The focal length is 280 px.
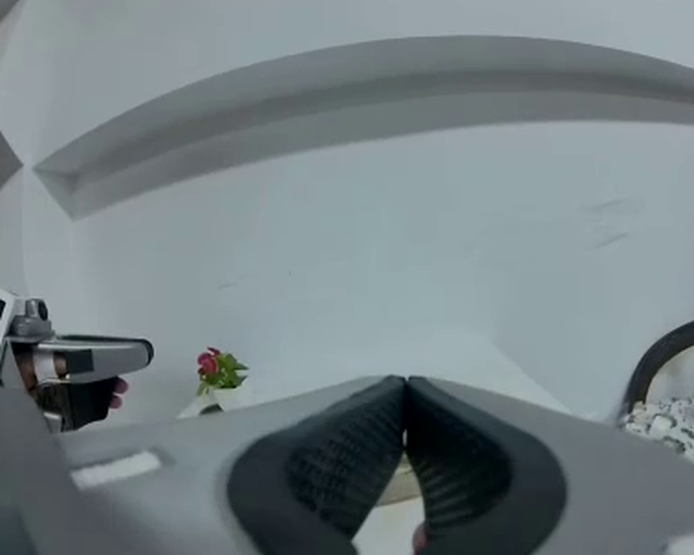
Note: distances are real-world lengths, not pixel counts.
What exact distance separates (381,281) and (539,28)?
72.8 cm

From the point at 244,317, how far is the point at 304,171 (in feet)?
1.297

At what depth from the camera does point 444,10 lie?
408 mm

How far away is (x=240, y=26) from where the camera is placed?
0.467 meters

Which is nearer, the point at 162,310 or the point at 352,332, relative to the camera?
the point at 352,332

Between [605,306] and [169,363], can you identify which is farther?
[169,363]

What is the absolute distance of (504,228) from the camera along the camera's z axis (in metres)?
0.604

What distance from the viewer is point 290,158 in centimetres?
64.9

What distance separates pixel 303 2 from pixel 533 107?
64.7 cm

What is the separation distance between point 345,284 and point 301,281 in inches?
4.21

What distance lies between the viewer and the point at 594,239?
57.2cm

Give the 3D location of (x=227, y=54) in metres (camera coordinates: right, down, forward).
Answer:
(-0.280, -0.462, 0.477)

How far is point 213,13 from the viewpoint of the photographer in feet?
1.544

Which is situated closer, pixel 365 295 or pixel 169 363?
pixel 365 295

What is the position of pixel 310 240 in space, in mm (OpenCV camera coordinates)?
(-89, -86, 667)

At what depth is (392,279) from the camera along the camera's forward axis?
25.74 inches

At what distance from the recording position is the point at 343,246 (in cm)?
65.9

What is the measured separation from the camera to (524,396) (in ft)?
1.366

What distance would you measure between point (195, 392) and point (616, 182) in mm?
1378

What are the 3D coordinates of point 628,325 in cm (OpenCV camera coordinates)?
(84.7, 18.3, 58.4)

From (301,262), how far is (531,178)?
629 millimetres
